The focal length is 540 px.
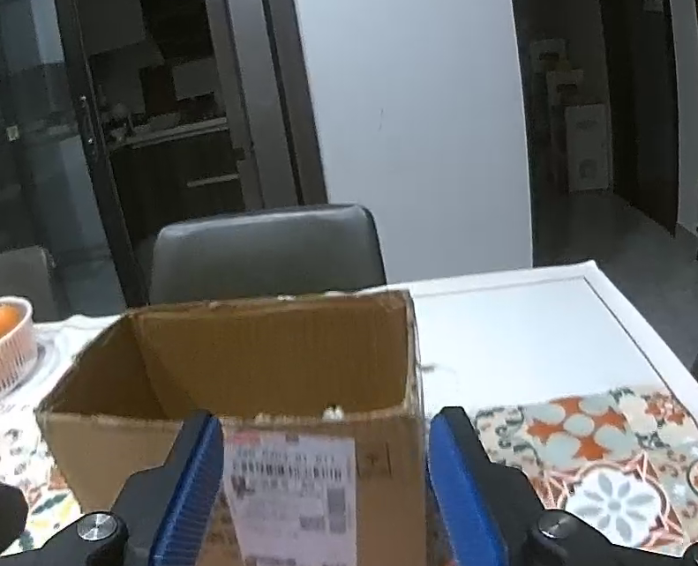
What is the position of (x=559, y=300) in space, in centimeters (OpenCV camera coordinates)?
(26.2, 2.2, 64.1)

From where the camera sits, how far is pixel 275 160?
1.650m

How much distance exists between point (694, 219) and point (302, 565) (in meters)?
2.693

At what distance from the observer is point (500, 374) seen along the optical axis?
0.520 m

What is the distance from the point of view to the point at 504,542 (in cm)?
7.9

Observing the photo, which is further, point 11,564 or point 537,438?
point 537,438

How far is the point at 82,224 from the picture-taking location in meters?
1.749

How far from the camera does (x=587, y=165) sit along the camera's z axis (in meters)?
3.291

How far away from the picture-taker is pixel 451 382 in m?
0.521

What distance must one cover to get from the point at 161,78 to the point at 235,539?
3.808 metres

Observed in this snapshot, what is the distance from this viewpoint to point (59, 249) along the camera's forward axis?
1.790 m

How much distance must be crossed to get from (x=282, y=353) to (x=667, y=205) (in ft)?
9.493

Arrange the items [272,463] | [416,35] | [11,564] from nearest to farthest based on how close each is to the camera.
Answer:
[11,564]
[272,463]
[416,35]

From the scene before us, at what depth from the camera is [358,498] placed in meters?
0.274

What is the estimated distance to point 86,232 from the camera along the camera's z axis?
1.761 meters

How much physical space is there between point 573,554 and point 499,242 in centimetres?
154.9

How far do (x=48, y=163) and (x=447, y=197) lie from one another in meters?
1.342

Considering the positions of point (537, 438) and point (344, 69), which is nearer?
point (537, 438)

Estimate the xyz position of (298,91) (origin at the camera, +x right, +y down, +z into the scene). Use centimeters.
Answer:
(-13.5, -52.8, 143.1)

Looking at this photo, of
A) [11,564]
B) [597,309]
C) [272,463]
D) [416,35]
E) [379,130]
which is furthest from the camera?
[379,130]

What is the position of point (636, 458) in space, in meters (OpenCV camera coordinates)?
(0.232, 0.140, 0.377)

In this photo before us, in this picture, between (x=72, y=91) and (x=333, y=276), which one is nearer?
(x=333, y=276)

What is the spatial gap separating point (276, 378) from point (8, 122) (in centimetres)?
177.1
